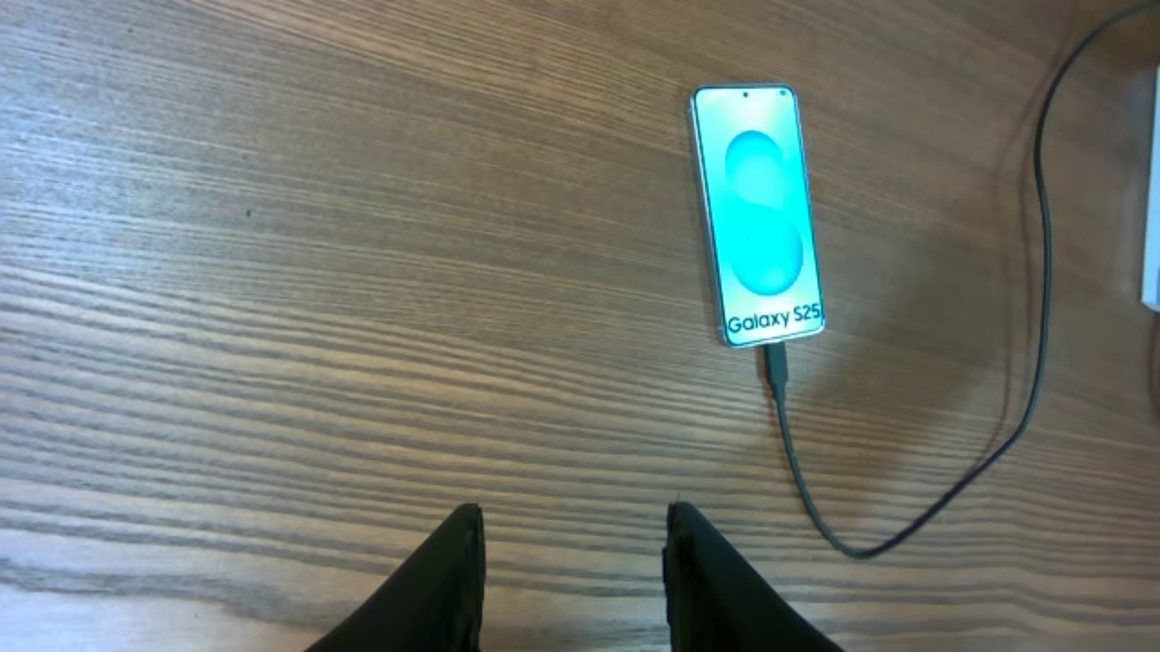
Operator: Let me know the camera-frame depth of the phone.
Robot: I'd estimate 331 millimeters.
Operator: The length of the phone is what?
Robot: About 147 millimeters.
